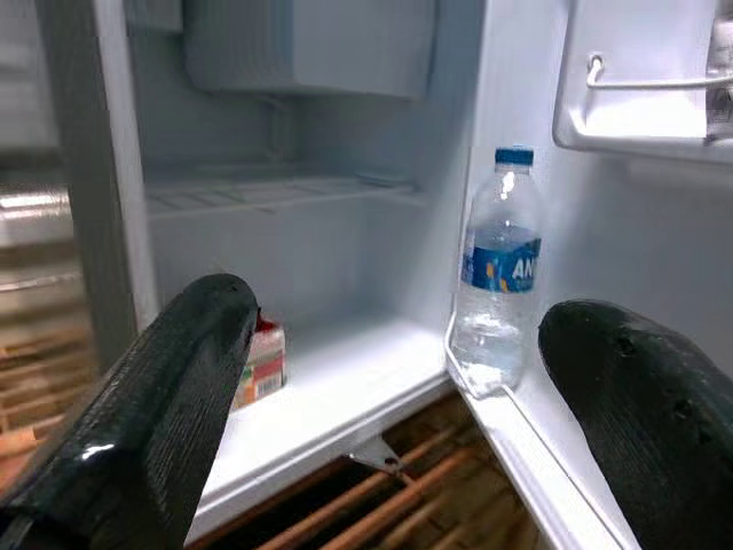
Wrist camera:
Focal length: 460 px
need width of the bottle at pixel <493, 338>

6.1 cm

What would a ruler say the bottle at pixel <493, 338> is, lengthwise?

23.7 cm

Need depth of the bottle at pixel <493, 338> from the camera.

44.3 cm

